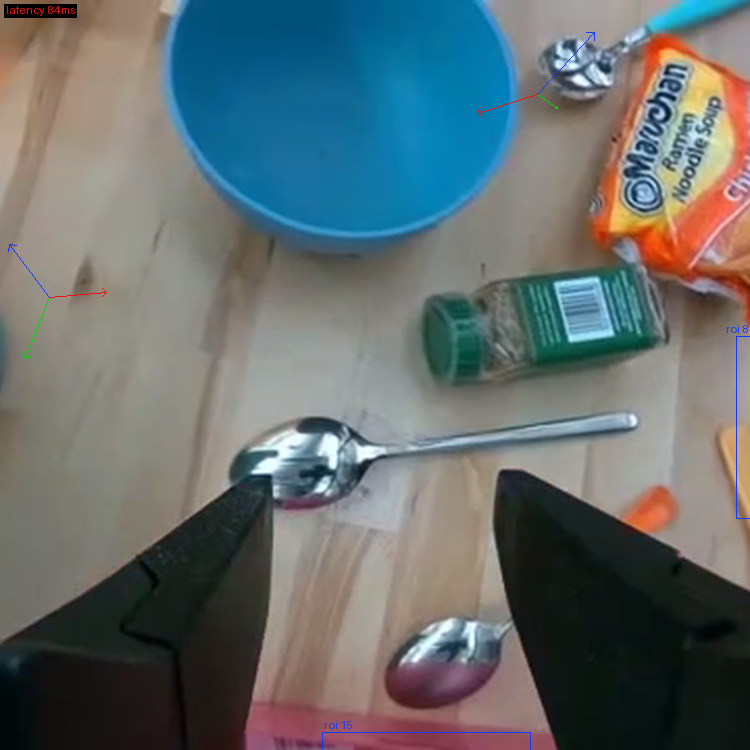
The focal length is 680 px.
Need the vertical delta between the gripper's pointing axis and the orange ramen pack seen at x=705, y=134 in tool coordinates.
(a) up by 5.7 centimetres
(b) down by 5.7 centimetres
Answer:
a
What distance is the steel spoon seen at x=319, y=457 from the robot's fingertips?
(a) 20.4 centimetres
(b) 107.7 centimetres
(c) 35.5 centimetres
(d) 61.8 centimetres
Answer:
a
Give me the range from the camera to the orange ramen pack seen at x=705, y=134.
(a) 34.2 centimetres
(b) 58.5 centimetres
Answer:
a
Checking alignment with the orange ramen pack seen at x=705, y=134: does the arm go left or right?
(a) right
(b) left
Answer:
a
